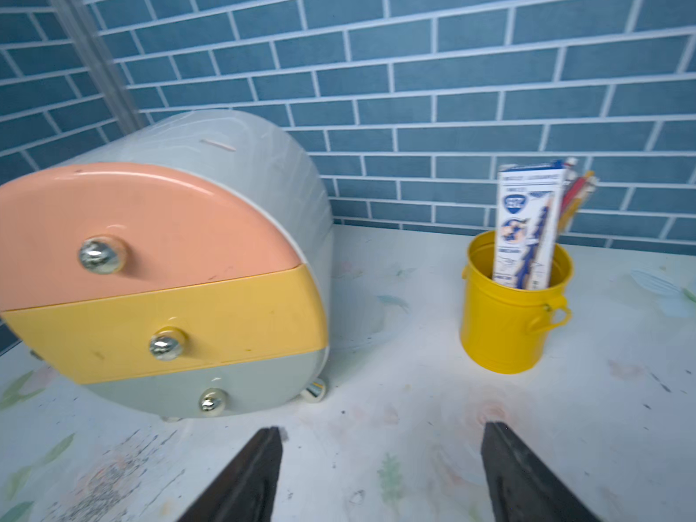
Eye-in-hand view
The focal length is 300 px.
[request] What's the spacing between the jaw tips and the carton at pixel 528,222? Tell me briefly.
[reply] 23.4cm, roughly.
